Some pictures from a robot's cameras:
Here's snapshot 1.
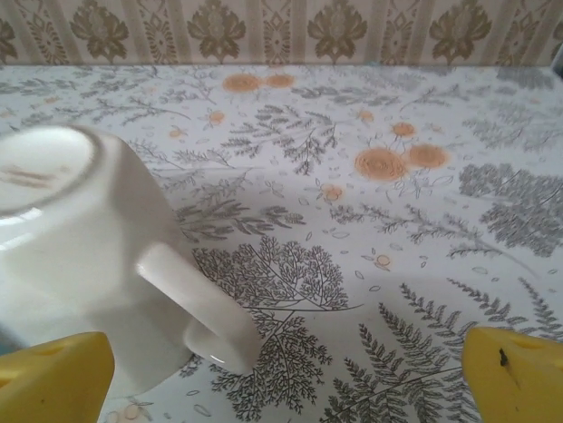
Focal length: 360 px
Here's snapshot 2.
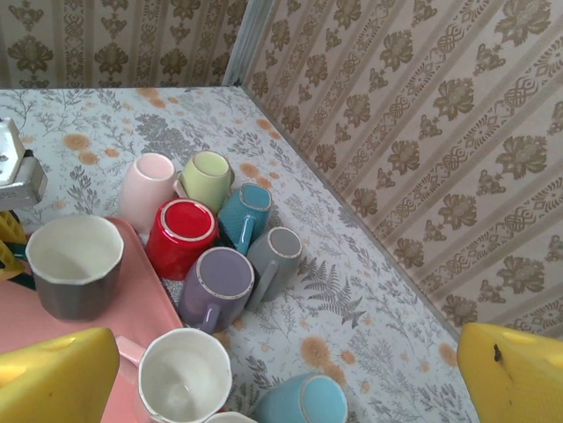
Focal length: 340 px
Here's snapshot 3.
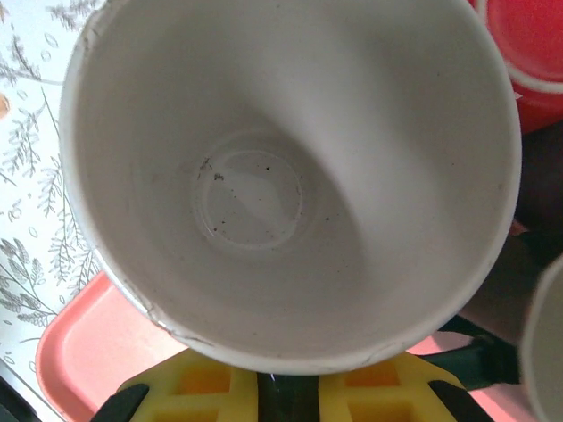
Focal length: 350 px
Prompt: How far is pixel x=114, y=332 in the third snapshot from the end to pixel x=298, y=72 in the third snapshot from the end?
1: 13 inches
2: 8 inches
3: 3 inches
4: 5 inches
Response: 1: 13 inches

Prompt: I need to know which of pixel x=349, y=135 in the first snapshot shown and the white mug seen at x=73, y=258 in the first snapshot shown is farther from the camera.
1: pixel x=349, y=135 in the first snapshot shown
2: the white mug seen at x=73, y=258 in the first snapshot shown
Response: 1: pixel x=349, y=135 in the first snapshot shown

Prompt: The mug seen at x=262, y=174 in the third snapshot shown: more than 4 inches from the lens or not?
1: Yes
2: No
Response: 1: Yes

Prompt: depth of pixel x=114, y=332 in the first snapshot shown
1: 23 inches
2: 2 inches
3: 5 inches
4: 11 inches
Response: 3: 5 inches

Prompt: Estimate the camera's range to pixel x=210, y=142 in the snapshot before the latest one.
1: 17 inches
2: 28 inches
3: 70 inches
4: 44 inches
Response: 2: 28 inches

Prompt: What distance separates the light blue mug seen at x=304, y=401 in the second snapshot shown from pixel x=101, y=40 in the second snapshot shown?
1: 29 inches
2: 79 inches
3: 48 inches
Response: 1: 29 inches

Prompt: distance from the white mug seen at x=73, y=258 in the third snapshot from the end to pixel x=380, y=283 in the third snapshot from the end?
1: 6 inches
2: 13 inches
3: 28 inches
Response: 1: 6 inches

